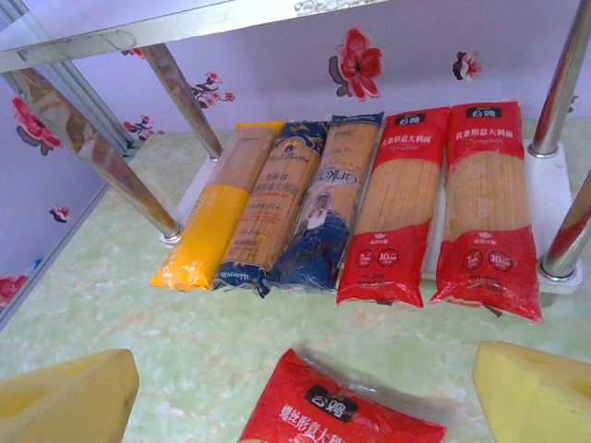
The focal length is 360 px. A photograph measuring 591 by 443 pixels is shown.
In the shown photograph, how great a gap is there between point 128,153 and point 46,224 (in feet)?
0.785

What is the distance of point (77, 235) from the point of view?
2.265 feet

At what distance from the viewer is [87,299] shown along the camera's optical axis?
1.895 ft

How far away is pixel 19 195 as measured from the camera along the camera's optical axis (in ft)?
2.294

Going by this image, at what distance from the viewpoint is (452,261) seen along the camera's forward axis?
0.341m

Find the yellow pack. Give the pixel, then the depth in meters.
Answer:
[207, 225], 0.456 meters

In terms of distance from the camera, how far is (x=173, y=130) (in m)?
0.818

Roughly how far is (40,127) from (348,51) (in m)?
0.630

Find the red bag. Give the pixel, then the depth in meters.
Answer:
[336,411], 0.327 meters

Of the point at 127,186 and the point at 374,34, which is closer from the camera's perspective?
the point at 127,186

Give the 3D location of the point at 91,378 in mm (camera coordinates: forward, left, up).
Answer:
(76, 44, -33)

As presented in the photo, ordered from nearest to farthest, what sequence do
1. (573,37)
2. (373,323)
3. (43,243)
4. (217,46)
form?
(573,37), (373,323), (217,46), (43,243)

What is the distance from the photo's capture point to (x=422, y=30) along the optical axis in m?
0.487

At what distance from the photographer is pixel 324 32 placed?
1.740 feet

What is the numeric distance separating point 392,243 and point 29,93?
36.8 cm

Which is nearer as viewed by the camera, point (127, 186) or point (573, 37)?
point (573, 37)

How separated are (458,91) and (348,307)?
36.6cm

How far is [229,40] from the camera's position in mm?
588

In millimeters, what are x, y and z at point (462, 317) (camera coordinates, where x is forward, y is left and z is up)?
(393, -181, -106)
